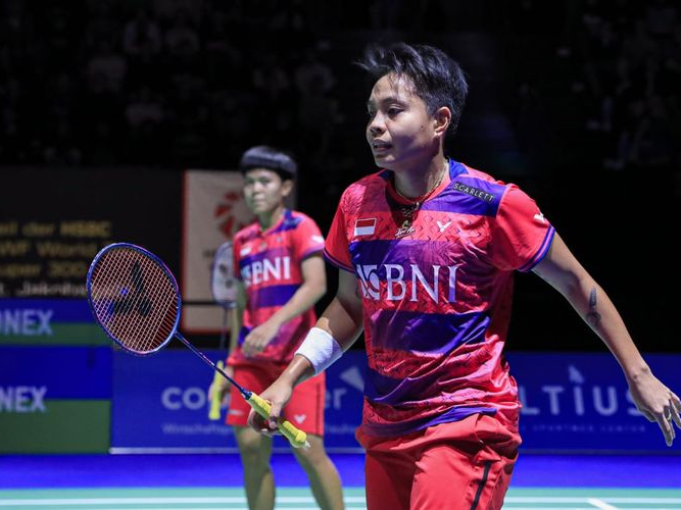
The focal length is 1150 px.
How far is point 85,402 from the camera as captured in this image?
8361 millimetres

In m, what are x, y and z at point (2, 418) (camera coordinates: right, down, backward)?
(-2.44, 1.18, -8.30)

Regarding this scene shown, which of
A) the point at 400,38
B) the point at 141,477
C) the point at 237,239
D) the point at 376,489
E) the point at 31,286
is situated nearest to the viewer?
the point at 376,489

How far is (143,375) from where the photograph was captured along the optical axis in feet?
27.9

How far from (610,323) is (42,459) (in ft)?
20.1

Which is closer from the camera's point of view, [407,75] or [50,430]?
[407,75]

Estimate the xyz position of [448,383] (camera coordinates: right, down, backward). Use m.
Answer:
(0.26, 0.31, -2.76)

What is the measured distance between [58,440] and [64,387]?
1.26 ft

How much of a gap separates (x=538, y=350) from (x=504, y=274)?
727 centimetres

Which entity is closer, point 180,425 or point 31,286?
point 180,425

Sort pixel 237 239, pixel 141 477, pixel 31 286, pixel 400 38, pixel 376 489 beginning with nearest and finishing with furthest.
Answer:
pixel 376 489
pixel 237 239
pixel 141 477
pixel 31 286
pixel 400 38

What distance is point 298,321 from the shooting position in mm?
5044

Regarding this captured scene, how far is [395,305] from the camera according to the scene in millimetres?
2818

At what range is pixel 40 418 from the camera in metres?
8.33

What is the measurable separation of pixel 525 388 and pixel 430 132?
19.6 ft

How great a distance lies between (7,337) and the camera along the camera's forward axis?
8.39 m

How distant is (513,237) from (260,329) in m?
1.94

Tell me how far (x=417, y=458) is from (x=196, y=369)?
591cm

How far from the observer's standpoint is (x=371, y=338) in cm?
289

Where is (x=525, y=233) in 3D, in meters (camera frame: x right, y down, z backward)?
(0.44, -0.05, -2.76)

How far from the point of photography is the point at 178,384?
27.9 ft

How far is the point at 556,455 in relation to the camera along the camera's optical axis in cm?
844
